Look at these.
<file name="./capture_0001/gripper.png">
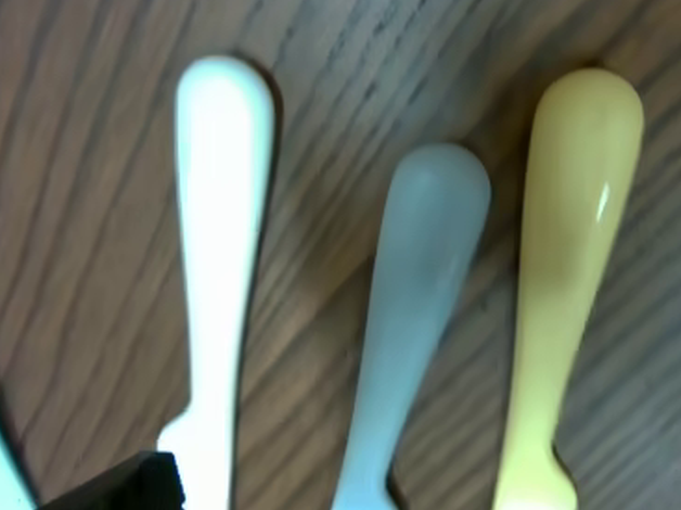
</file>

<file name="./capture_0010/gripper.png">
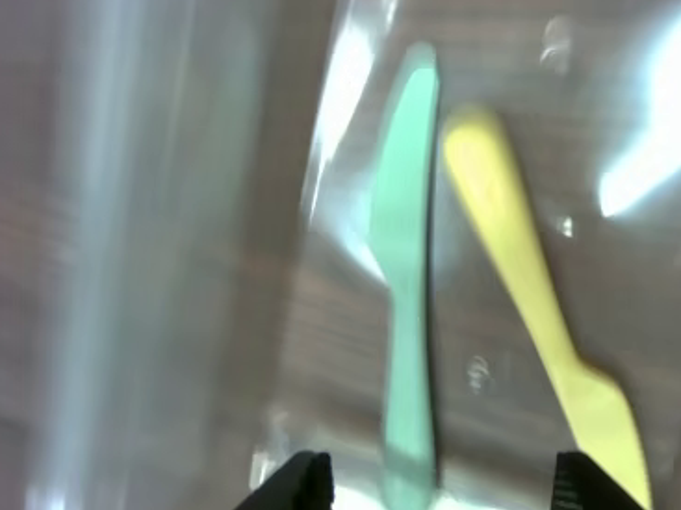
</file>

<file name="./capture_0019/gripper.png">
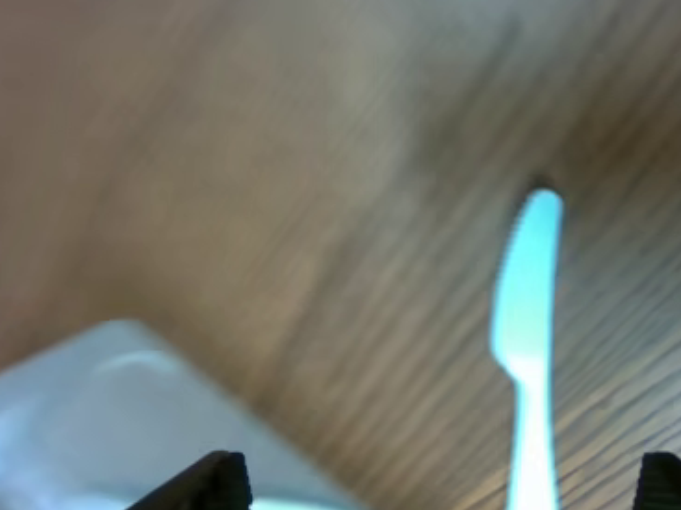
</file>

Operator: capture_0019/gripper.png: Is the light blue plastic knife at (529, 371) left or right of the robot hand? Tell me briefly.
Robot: right
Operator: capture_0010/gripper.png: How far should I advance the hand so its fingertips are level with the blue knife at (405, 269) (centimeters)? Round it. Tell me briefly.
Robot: 14 cm.
